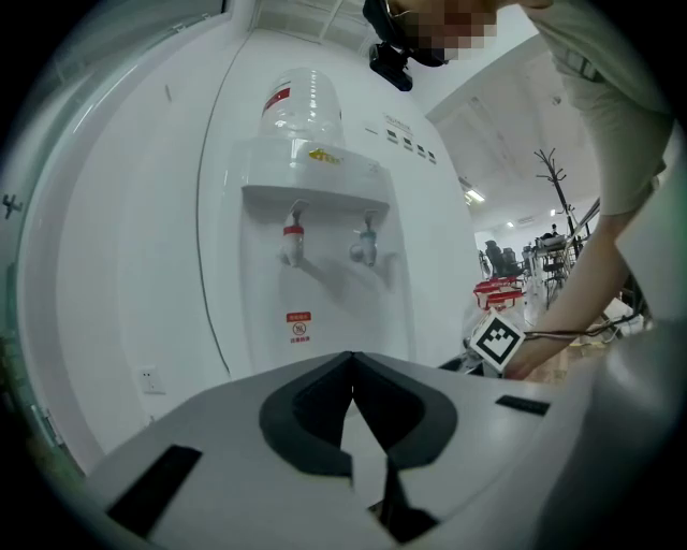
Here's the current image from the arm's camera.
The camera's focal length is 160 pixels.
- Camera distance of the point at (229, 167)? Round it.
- around 17 cm
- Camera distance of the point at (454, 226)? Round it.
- around 96 cm
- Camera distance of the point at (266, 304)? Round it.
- around 20 cm
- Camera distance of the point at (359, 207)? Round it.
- around 26 cm
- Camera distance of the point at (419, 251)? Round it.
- around 74 cm
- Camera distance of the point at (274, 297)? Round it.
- around 21 cm
